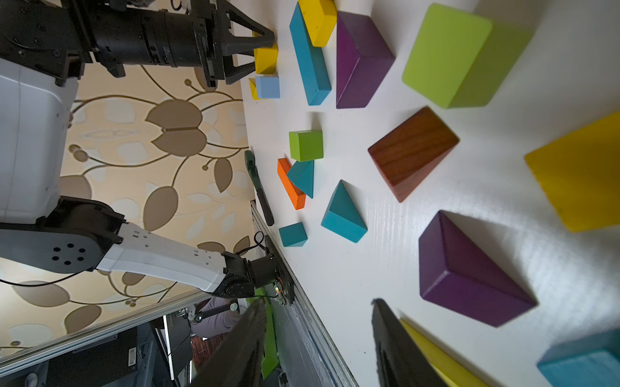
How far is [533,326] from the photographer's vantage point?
10.3cm

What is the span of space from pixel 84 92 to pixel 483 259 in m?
0.834

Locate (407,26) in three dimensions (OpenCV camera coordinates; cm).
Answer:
(5.5, -9.0, 12.9)

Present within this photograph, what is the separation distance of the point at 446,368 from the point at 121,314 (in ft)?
3.307

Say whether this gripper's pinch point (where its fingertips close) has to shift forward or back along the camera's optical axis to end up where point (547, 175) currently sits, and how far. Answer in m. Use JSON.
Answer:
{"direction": "back", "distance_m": 0.018}

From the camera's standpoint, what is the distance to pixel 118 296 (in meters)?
0.722

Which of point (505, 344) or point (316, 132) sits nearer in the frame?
point (505, 344)

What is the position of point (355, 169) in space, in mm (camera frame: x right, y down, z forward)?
(37, -17, 197)

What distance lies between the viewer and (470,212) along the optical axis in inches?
4.64

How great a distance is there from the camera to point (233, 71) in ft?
1.071

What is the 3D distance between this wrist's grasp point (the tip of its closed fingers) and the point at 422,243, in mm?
83

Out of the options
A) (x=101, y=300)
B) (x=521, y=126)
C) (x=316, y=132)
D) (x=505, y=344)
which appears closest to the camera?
(x=521, y=126)

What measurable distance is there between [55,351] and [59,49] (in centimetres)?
91.8

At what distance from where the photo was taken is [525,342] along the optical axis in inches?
4.22

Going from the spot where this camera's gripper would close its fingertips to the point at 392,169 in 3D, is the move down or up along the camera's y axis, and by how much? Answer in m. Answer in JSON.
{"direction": "up", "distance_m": 0.061}

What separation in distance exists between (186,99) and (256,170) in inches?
11.31

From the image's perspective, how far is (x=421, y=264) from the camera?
130 mm

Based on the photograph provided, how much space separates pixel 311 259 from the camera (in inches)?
13.15

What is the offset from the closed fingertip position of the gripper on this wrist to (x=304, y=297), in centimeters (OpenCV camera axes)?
(-1.9, 13.7, 31.0)

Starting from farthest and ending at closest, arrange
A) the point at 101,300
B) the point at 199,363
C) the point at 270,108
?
the point at 199,363 > the point at 101,300 > the point at 270,108

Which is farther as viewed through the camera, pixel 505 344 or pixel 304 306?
pixel 304 306

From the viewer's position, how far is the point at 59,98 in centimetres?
25.3

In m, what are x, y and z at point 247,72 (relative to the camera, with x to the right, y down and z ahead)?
(-0.105, -0.170, 0.339)

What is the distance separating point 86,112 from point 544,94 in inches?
32.94

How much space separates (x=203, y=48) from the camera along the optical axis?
0.927ft

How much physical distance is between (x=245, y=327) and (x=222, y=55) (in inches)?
12.64
